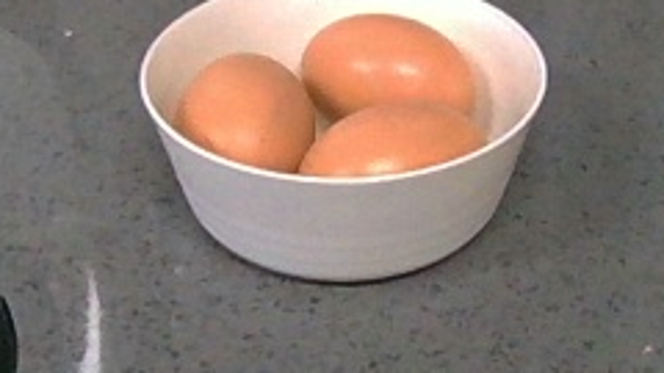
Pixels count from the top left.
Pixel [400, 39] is four centimetres above the table.
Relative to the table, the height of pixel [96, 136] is zero centimetres.
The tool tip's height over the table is fourteen centimetres.
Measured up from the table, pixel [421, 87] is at three centimetres.
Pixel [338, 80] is three centimetres above the table.
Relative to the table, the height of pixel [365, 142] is four centimetres.
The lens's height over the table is twenty-one centimetres.
